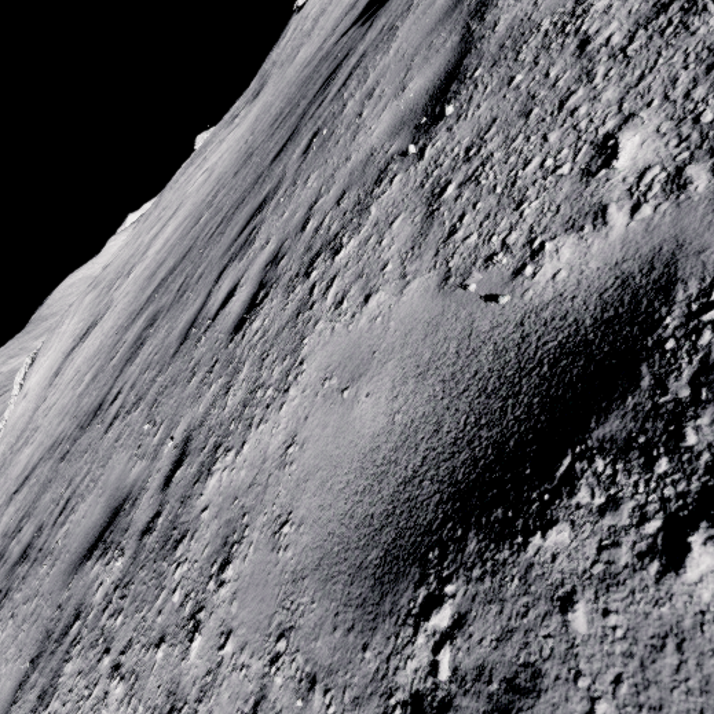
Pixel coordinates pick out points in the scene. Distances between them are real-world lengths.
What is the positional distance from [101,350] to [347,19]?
13196 millimetres

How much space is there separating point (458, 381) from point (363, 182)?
7.07 feet

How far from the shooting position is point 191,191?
2419cm

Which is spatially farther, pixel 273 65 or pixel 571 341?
pixel 273 65

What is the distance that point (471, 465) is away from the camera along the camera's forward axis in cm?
119

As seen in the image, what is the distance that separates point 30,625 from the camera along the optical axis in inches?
172

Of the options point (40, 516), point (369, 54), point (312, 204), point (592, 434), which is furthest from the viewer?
point (40, 516)

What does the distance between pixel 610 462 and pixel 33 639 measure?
506cm

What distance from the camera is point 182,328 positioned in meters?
6.07

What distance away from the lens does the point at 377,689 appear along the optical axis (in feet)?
3.60

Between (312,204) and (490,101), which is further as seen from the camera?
(312,204)

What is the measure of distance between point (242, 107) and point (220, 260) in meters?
30.6

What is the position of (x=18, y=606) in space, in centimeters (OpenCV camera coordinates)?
(-380, 279, 526)

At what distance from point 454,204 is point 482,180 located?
15 cm

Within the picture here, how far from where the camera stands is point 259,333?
3.25m

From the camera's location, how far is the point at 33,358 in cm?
3777

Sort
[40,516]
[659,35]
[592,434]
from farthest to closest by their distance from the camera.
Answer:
[40,516], [659,35], [592,434]

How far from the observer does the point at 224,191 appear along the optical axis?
1178 cm

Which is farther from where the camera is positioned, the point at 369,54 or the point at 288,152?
the point at 288,152

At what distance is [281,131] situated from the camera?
387 inches

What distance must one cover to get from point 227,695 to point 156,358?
565 centimetres

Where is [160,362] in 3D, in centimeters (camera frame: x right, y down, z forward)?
(-263, 6, 608)

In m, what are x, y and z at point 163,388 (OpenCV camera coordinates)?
(-2.15, 0.34, 5.04)
